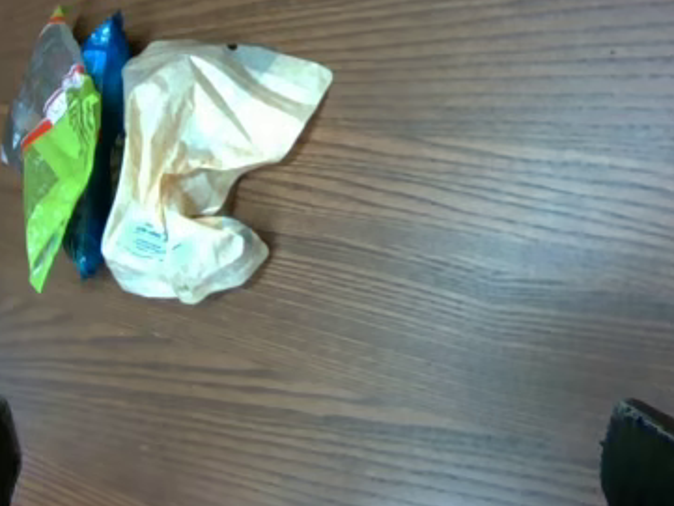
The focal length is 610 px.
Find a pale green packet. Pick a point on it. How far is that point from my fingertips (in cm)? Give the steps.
Where the fingertips would meet: at (305, 430), depth ≈ 9.5 cm
Pale green packet: at (60, 142), depth ≈ 41.0 cm
Forward = object depth − fingertip depth = 41.0 − 9.5 = 31.5 cm
Right of the fingertips ≈ -16.6 cm
Down from the fingertips ≈ -7.9 cm
Distance = √(forward² + right² + down²) = √(31.5² + (-16.6)² + (-7.9)²) = 36.5 cm
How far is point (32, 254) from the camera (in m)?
0.416
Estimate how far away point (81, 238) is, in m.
0.424
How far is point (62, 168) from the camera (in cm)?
40.4
